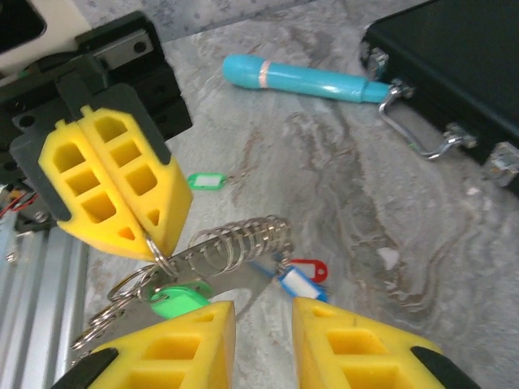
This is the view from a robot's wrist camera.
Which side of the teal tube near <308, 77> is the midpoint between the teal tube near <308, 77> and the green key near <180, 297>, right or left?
left

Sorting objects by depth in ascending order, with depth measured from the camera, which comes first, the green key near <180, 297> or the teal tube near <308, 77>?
the green key

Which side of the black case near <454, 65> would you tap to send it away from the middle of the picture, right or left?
left

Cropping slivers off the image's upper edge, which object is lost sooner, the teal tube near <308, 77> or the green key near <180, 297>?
the teal tube

